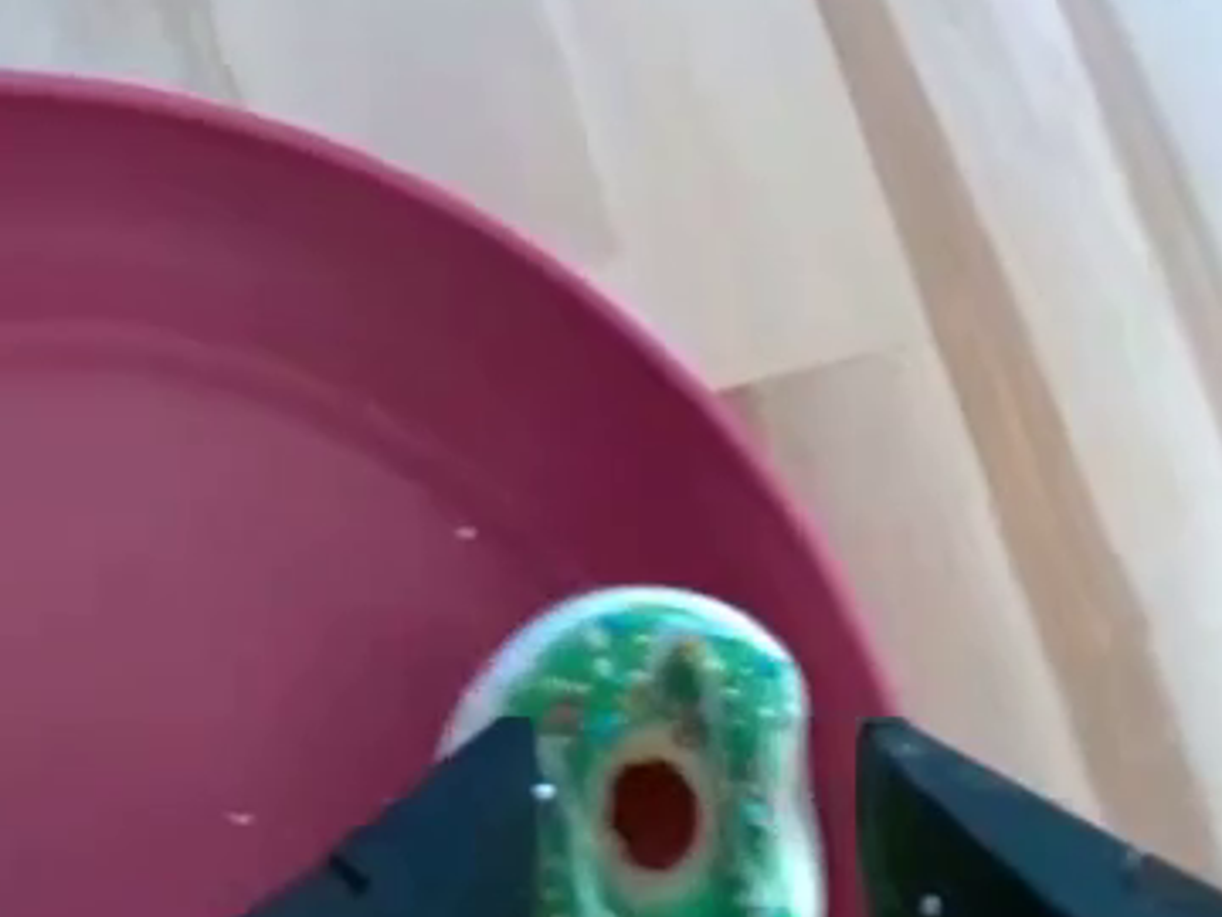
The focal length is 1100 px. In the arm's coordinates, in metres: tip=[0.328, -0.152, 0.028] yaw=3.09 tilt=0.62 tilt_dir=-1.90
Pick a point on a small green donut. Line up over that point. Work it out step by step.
Small green donut: at (653, 810)
Going straight down, the gripper lands at: (691, 758)
Offset right in the picture ≈ -0.004 m
Offset up in the picture ≈ -0.005 m
Picture right, in the arm's axes = (cos(yaw), sin(yaw)) = (cos(3.09), sin(3.09)) = (-0.999, 0.052)
Picture up, in the arm's axes = (-sin(yaw), cos(yaw)) = (-0.052, -0.999)
Move = offset right × picture right + offset up × picture up = -0.004 × (-0.999, 0.052) + (-0.005) × (-0.052, -0.999) = (0.004, 0.005) m
Goal = tip + move = (0.328, -0.152) + (0.004, 0.005) = (0.332, -0.147) m
Length of the move = √(0.004² + 0.005²) = 0.006 m
Lined up to begin with (within 0.02 m)? 0.006 < 0.02, so yes
